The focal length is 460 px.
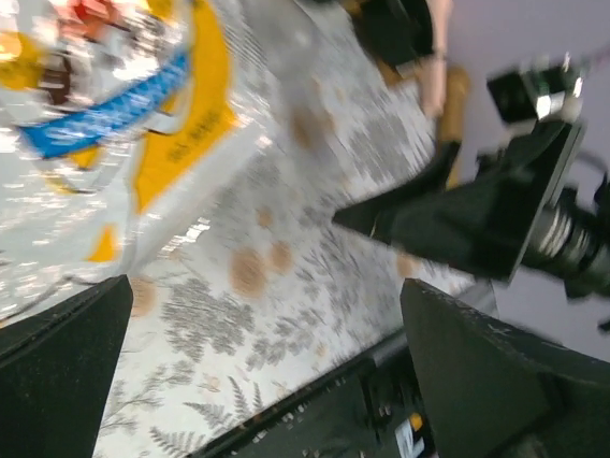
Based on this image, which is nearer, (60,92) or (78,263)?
(60,92)

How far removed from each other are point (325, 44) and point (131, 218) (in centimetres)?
36.5

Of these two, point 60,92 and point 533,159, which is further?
point 533,159

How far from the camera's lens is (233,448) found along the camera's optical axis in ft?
1.106

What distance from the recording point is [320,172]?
47.7 cm

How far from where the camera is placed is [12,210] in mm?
190

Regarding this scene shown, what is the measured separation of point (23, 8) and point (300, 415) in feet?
1.141

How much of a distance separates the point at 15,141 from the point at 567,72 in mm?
322

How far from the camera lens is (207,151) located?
283 mm

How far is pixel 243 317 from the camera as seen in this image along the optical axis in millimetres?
366

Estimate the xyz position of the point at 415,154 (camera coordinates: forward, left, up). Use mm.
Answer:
(646, -149, 102)

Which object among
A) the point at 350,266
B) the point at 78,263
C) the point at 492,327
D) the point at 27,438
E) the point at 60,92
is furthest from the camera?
the point at 350,266

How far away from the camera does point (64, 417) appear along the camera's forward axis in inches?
3.92

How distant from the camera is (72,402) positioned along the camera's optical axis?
0.104 m

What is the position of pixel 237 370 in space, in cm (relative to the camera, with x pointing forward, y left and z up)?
(35.3, 5.2, -10.9)

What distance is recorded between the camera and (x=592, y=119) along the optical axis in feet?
2.215

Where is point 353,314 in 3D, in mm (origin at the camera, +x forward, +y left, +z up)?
(479, -49, -88)

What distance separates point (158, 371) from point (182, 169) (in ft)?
0.449

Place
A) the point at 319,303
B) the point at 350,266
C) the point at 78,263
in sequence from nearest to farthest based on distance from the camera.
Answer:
the point at 78,263
the point at 319,303
the point at 350,266

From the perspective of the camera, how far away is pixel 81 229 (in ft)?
0.719

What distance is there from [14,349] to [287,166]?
1.199 ft

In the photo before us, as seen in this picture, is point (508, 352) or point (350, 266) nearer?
point (508, 352)
